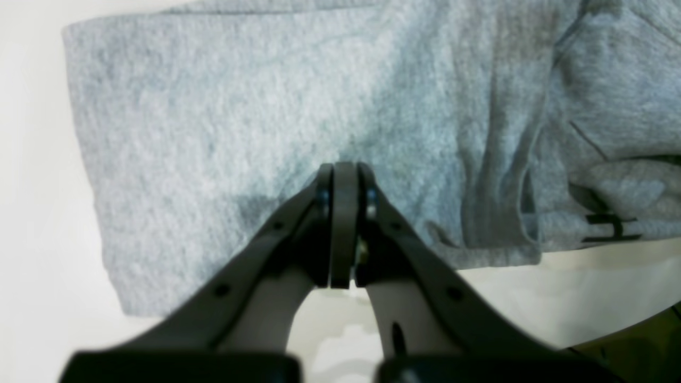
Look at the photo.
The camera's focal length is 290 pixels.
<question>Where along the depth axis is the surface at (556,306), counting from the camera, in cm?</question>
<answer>22.3 centimetres</answer>
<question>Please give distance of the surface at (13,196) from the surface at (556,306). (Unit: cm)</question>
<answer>37.7 centimetres</answer>
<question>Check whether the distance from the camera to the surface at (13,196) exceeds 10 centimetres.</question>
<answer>yep</answer>
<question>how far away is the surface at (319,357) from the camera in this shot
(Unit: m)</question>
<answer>0.217 metres</answer>
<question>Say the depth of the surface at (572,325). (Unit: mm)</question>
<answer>228 millimetres</answer>
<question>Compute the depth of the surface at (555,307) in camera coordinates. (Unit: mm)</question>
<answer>223 millimetres</answer>
